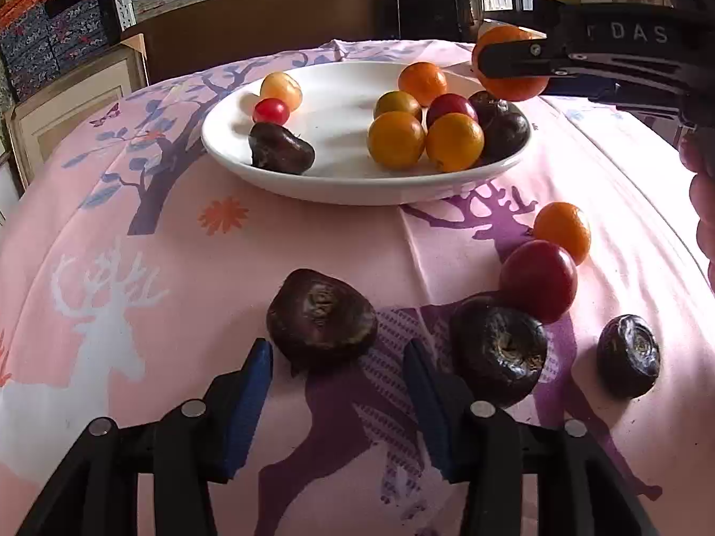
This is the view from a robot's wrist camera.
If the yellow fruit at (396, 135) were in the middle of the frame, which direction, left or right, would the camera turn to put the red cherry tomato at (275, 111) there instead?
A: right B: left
B
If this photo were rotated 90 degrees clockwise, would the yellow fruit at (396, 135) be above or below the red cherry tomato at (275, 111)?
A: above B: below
B
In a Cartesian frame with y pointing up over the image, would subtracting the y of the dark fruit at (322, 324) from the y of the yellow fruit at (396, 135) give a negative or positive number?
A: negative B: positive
B
